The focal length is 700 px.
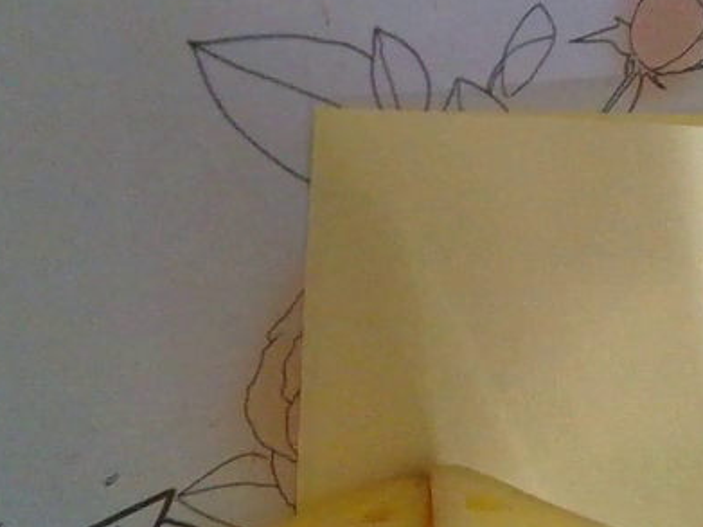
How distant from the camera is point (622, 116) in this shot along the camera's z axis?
8.4cm

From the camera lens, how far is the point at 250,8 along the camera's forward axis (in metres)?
0.062

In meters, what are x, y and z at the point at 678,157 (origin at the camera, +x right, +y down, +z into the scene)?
(0.043, -0.014, 0.088)

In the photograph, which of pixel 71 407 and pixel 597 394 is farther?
pixel 597 394

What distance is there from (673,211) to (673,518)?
61 mm

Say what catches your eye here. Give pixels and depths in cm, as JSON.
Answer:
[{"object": "sheet", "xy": [606, 317], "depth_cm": 9.3}]

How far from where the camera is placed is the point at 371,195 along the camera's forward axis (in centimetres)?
7.3

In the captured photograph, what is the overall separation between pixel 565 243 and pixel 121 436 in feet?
0.180

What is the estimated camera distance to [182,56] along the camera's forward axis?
0.201ft

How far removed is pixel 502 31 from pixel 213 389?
0.049 metres

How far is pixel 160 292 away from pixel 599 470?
0.073 m

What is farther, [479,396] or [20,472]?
[479,396]

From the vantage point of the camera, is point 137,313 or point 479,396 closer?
point 137,313

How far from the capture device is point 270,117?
0.066 m

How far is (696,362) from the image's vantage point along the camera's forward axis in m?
0.104

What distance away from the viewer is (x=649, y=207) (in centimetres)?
8.9

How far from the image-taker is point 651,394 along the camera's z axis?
0.338 feet

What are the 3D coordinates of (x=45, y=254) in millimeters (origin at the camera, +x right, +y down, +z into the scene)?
(-26, -1, 63)
